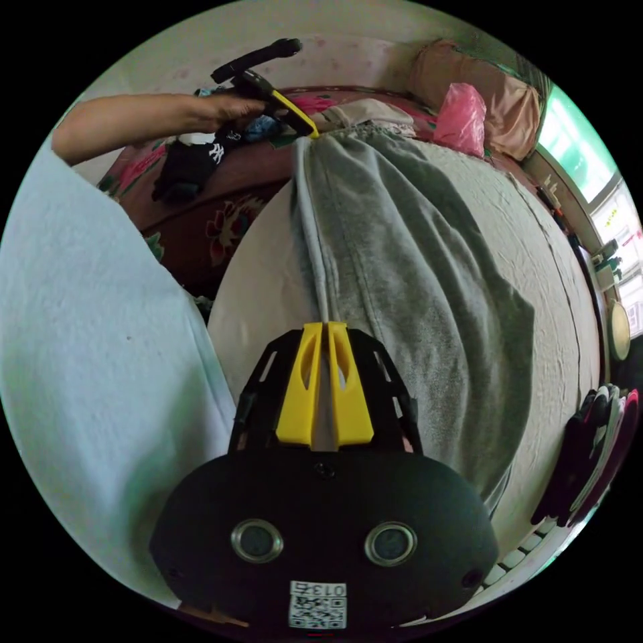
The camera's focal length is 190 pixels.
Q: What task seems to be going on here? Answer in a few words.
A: Handling or folding clothes
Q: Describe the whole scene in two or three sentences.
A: A person in a light blue top works at a pale, cloth-covered surface in a room, using black grippers with yellow fingers on a gray garment. Behind it are floral red fabric, a dark item with a white logo, and a pink plastic bag. A bright window is on the right, with a stack of folded clothes below it.
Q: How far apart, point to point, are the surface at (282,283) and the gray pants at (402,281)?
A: about 15.1 centimetres
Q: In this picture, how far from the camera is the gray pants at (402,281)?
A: about 21.6 centimetres
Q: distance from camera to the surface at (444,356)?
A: about 20.6 centimetres
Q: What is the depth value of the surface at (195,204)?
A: about 38.4 centimetres
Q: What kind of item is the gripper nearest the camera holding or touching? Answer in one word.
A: Pants
